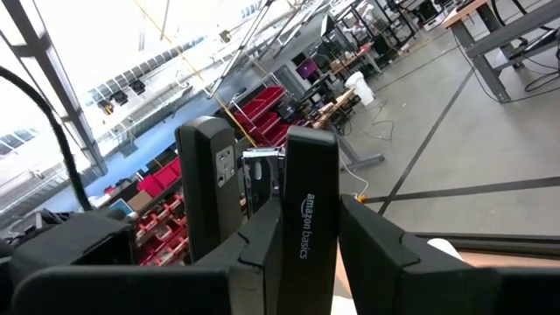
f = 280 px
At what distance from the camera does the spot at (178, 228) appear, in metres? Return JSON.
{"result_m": 2.14}
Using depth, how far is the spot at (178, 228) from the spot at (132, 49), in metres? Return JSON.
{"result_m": 2.86}
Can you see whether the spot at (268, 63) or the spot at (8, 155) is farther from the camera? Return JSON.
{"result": "spot at (268, 63)"}
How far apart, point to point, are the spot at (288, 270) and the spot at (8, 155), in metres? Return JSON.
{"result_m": 4.62}
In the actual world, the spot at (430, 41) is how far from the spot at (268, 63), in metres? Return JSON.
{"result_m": 3.17}
